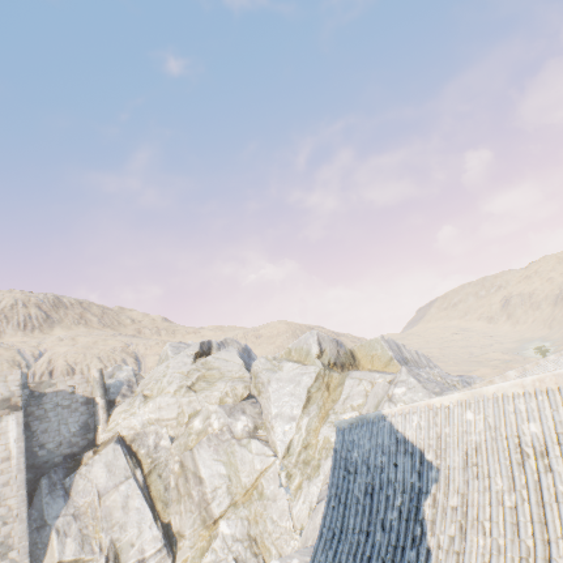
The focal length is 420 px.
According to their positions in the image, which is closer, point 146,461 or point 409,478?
point 409,478

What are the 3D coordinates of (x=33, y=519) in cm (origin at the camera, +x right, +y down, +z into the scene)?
(-1749, 1676, 3070)

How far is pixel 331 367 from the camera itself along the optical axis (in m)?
35.2

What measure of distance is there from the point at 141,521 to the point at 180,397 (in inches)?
356

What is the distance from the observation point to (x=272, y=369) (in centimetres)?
3545

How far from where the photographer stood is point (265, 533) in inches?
1083

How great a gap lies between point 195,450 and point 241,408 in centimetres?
443

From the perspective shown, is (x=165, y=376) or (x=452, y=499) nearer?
(x=452, y=499)

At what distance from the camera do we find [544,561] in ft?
19.4

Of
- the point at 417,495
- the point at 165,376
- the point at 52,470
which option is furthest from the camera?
the point at 165,376

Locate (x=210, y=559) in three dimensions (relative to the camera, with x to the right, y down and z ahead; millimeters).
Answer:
(-4437, 17475, 27607)

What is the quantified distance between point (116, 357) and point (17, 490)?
43203 millimetres

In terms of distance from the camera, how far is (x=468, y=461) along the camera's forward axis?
7483 mm

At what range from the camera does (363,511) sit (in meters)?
8.65

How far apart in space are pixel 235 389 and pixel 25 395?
15.8 meters

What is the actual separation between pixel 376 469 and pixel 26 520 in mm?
29635

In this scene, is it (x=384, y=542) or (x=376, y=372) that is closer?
(x=384, y=542)

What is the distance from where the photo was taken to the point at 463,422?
8.00 metres

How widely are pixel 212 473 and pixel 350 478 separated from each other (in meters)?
24.2

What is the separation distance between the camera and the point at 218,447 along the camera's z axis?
104 ft

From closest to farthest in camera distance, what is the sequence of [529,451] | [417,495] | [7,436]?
[529,451] → [417,495] → [7,436]

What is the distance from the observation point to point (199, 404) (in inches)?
1420

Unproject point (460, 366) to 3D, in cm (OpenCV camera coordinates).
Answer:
(3325, 1588, 7925)
